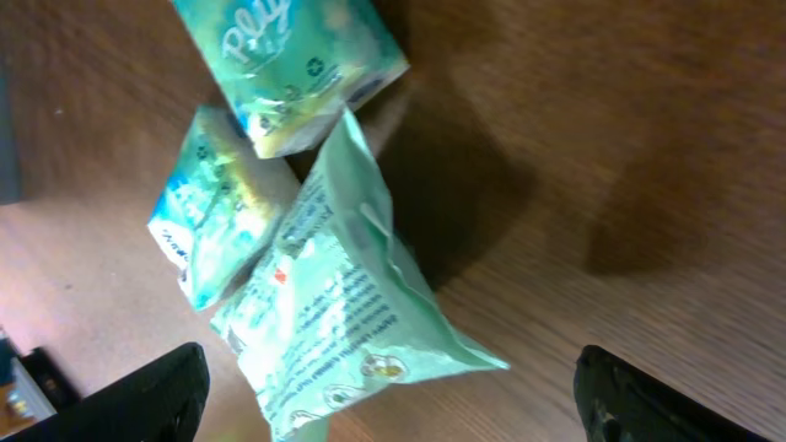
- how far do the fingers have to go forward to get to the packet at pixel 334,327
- around 0.012 m
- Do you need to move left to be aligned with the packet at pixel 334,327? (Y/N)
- Y
